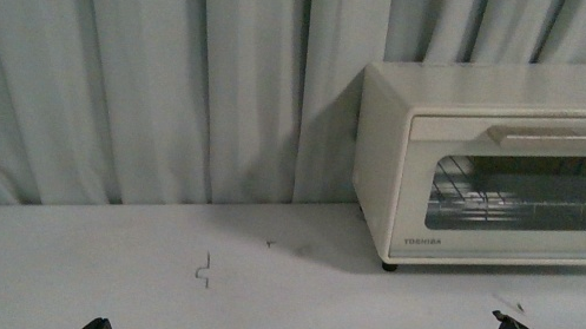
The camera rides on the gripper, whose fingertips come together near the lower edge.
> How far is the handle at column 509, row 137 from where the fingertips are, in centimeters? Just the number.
40.6
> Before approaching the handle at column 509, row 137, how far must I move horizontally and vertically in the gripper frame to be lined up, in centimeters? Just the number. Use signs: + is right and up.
(22.6, -7.5)
